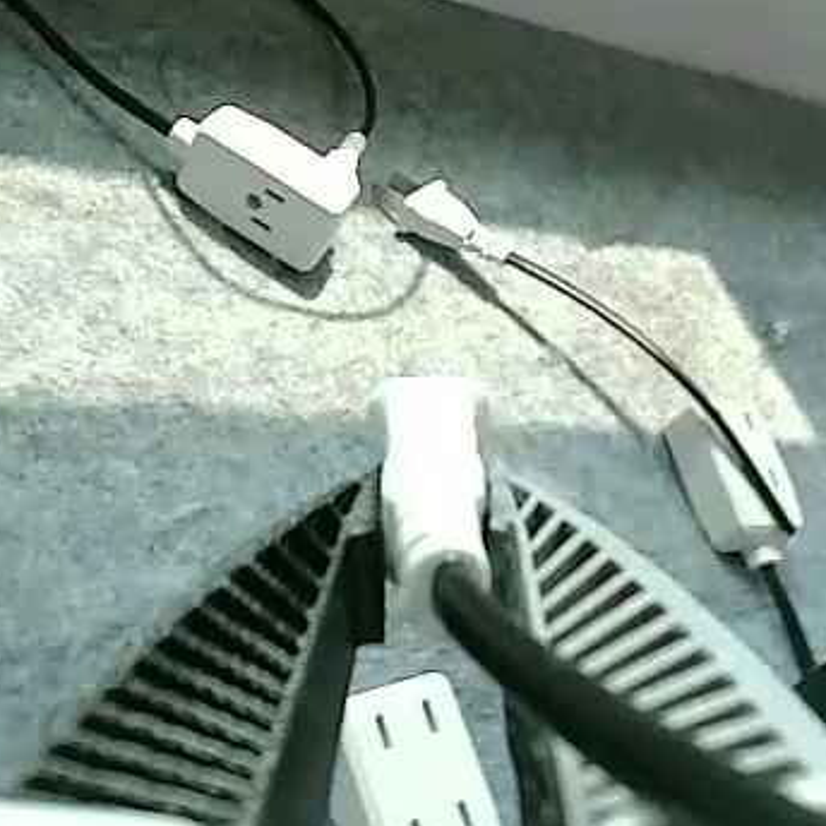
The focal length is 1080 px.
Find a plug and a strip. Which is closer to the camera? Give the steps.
Plug: pixel (431, 452), depth ≈ 13.0 cm
Strip: pixel (419, 783), depth ≈ 22.7 cm
Comparison: 13.0 < 22.7
Closer: plug
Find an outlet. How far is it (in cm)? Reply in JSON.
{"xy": [267, 183], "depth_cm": 32.1}
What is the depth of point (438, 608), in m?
0.11
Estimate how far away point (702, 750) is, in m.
0.08
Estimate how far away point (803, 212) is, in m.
0.53
